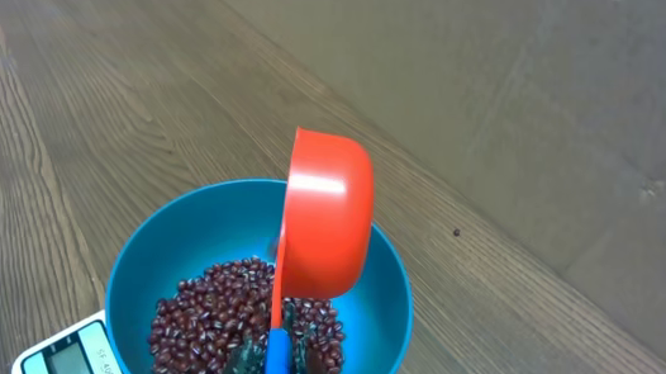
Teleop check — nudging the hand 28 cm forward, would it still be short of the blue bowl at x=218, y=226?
Nope
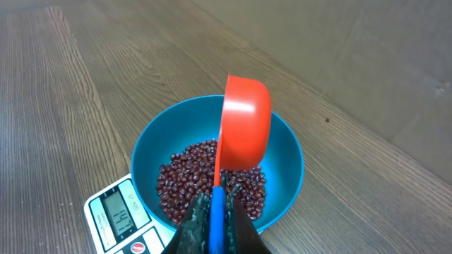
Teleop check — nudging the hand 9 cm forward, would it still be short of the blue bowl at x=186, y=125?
Yep
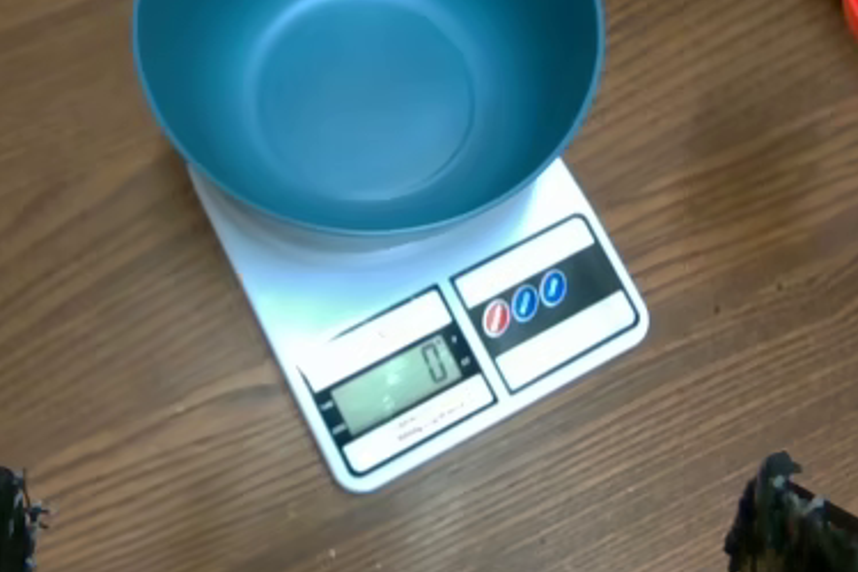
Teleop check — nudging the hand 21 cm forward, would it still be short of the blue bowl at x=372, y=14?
Yep
